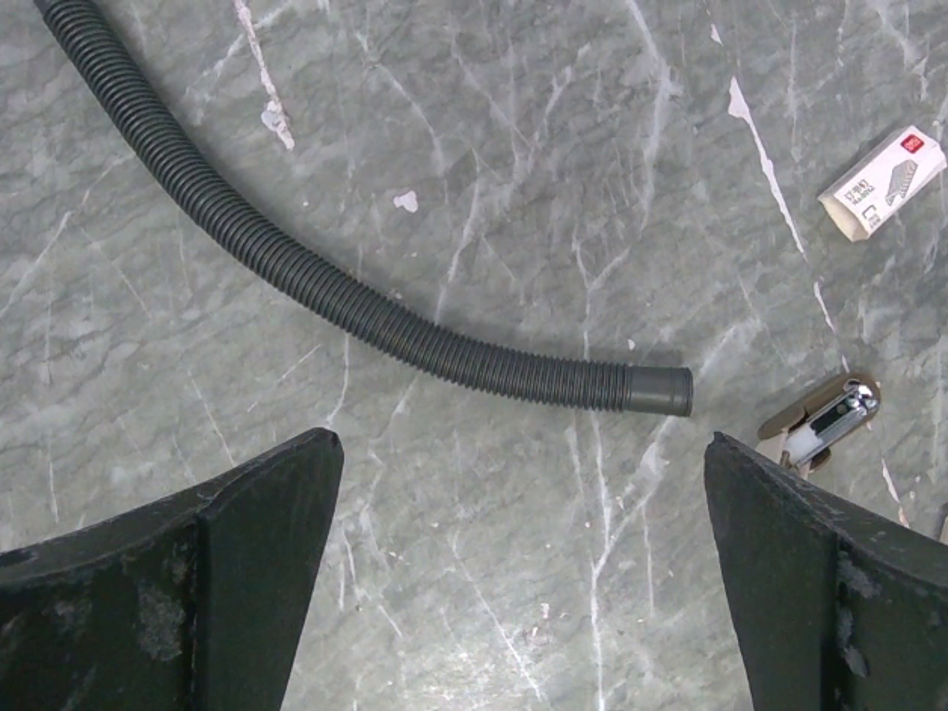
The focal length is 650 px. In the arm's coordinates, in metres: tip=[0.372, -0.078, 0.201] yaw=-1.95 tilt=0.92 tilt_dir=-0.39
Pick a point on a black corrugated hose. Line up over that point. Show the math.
Black corrugated hose: at (577, 384)
Going straight down, the gripper lands at: (530, 413)
Error right in the picture ≈ 0.023 m
Error up in the picture ≈ 0.015 m
Picture right, in the arm's axes = (cos(yaw), sin(yaw)) = (cos(-1.95), sin(-1.95)) = (-0.370, -0.929)
Picture up, in the arm's axes = (-sin(yaw), cos(yaw)) = (0.929, -0.370)
Move = error right × picture right + error up × picture up = 0.023 × (-0.370, -0.929) + 0.015 × (0.929, -0.370) = (0.005, -0.027) m
Target = tip + move = (0.372, -0.078) + (0.005, -0.027) = (0.377, -0.105) m
Length of the move = √(0.005² + (-0.027)²) = 0.027 m
Lined up before moving (within 0.02 m)? 0.027 ≥ 0.02, so no
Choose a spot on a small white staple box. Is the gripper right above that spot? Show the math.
Small white staple box: at (906, 162)
Going straight down, the gripper lands at: (530, 413)
Error right in the picture ≈ 0.183 m
Error up in the picture ≈ 0.125 m
Picture right, in the arm's axes = (cos(yaw), sin(yaw)) = (cos(-1.95), sin(-1.95)) = (-0.370, -0.929)
Picture up, in the arm's axes = (-sin(yaw), cos(yaw)) = (0.929, -0.370)
Move = error right × picture right + error up × picture up = 0.183 × (-0.370, -0.929) + 0.125 × (0.929, -0.370) = (0.048, -0.216) m
Target = tip + move = (0.372, -0.078) + (0.048, -0.216) = (0.420, -0.294) m
Length of the move = √(0.048² + (-0.216)²) = 0.221 m
Lined up (within 0.02 m)? 0.221 ≥ 0.02, so no
